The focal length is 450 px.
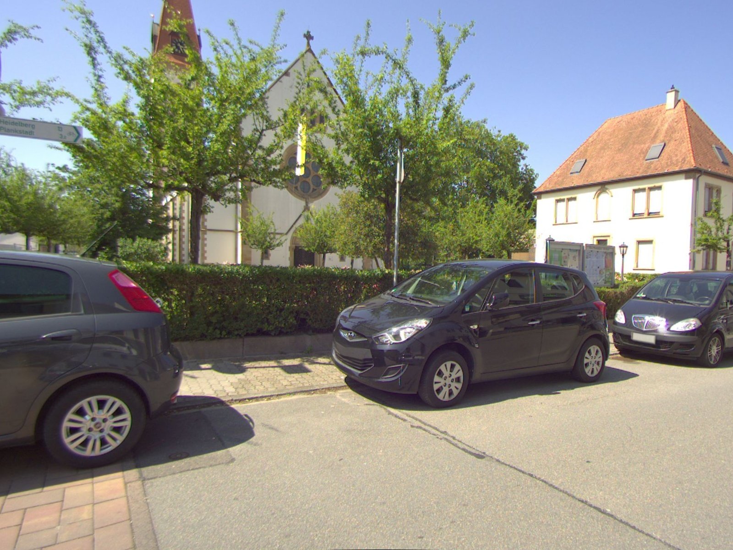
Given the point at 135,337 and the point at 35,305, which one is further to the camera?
the point at 135,337

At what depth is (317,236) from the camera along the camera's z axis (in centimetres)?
3060

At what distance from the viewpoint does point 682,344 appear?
24.5ft

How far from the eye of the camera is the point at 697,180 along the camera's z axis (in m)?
28.3

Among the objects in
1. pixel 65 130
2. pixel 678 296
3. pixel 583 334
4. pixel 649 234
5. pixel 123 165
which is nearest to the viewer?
pixel 65 130

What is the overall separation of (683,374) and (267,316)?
6.25m

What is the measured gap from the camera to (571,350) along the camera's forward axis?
5783mm

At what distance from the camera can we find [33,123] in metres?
5.35

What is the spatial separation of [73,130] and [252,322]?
10.5 ft

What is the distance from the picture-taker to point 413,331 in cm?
463

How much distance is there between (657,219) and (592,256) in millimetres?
22479

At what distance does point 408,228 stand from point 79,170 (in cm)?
1355

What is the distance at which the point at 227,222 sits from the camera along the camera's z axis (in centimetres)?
3646

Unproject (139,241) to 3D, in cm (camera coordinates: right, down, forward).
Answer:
(-1581, -223, 3228)

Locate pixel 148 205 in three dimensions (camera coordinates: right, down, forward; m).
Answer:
(-17.66, -5.43, 37.37)

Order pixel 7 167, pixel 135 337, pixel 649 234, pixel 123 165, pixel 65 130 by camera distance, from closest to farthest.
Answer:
1. pixel 135 337
2. pixel 65 130
3. pixel 123 165
4. pixel 7 167
5. pixel 649 234

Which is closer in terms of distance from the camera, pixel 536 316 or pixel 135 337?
pixel 135 337

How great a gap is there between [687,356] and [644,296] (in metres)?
1.24

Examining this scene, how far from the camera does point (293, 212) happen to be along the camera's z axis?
39.0 m

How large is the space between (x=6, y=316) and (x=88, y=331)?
47cm

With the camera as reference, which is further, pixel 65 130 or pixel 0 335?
pixel 65 130

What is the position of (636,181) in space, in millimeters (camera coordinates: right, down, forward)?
(18650, -6213, 30454)

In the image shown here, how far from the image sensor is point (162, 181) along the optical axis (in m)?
7.16
